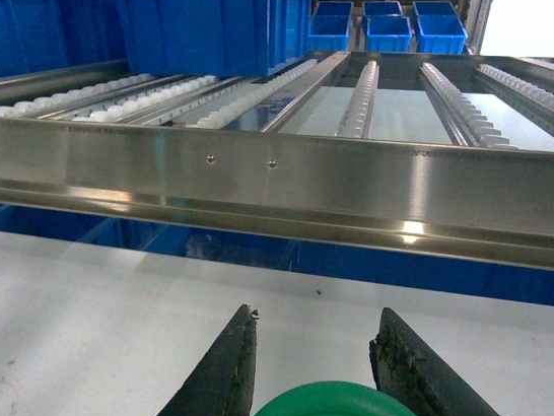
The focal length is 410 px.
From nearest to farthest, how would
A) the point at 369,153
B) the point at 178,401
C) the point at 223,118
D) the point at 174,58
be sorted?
the point at 178,401 < the point at 369,153 < the point at 223,118 < the point at 174,58

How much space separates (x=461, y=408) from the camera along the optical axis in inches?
2.52

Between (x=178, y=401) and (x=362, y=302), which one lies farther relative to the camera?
(x=362, y=302)

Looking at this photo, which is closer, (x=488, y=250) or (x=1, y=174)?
(x=488, y=250)

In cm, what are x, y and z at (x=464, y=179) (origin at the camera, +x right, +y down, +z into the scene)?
(14.7, -2.3, 31.9)

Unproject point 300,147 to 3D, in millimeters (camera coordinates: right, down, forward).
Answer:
(20, -50, 340)

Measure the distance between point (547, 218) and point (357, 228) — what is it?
0.15 meters

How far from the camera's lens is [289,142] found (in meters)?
0.34

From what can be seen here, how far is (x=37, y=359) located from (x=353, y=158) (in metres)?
0.34

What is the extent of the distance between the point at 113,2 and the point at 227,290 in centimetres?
75.0

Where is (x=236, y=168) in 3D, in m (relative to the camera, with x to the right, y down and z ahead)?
(-0.036, -0.035, 0.364)

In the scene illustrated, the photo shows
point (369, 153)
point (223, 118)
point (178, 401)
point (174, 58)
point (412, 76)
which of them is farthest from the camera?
point (412, 76)

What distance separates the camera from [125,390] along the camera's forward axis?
13.38 inches

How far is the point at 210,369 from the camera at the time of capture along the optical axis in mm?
71

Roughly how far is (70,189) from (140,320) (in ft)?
0.51

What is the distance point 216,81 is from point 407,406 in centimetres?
83.1

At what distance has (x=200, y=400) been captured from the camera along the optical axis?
0.07 meters

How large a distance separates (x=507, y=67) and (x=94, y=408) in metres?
1.17

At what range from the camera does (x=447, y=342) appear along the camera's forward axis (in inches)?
14.62

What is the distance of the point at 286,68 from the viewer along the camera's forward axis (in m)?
1.07

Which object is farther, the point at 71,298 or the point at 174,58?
the point at 174,58

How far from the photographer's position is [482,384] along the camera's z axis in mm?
337

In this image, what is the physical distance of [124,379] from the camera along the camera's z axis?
0.35 metres
